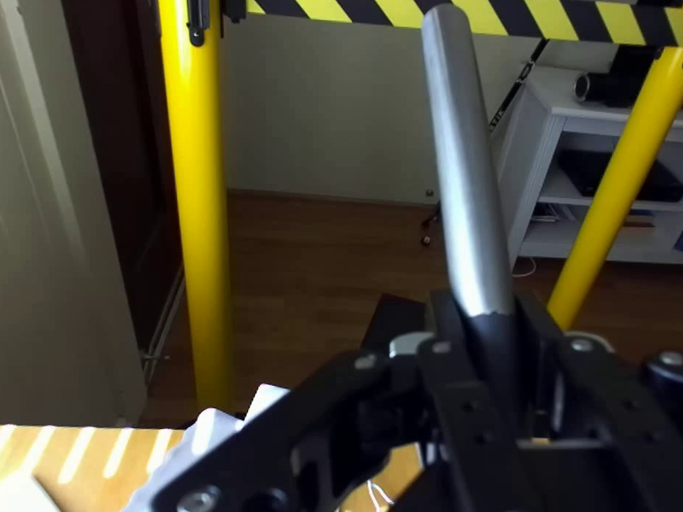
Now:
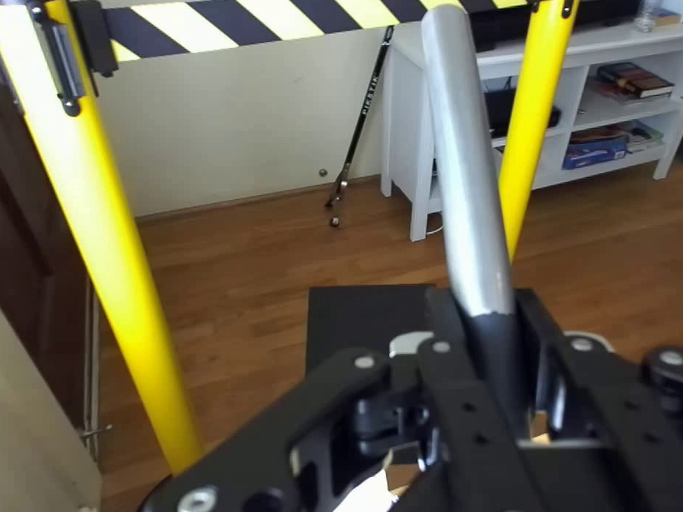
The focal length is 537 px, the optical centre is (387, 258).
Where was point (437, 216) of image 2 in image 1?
[527, 260]
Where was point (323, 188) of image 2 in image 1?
[426, 208]
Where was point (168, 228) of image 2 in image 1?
[275, 206]
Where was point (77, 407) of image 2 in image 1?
[148, 332]
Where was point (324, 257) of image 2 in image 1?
[405, 269]
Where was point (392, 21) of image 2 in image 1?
[502, 32]
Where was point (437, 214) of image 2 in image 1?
[528, 259]
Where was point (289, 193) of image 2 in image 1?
[391, 204]
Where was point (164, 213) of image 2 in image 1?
[276, 192]
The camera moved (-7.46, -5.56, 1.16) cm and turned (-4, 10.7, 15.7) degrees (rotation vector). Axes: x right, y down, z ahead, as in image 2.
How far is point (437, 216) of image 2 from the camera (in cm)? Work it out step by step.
Match in image 1: (527, 260)
Lens distortion: small
With the camera's turn undone = (527, 260) rotated by (4, -10.7, -15.7) degrees = (416, 200)
Parallax in x = 416 - 437 = -21 px
Pixels from centre = 416 - 387 = 29 px
Depth = (focal length * move right - pixels from centre * move ahead) / parallax = (537 * (-7.46) - 29 * 1.16) / (-21) = (-4006.02 - 33.64) / (-21) = -4039.66 / (-21) = 192.4 cm
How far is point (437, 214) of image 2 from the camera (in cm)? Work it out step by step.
Match in image 1: (528, 259)
Lens distortion: small
With the camera's turn undone = (528, 259) rotated by (4, -10.7, -15.7) degrees = (416, 199)
Parallax in x = 416 - 437 = -21 px
Pixels from centre = 416 - 387 = 29 px
Depth = (focal length * move right - pixels from centre * move ahead) / parallax = (537 * (-7.46) - 29 * 1.16) / (-21) = (-4006.02 - 33.64) / (-21) = -4039.66 / (-21) = 192.4 cm
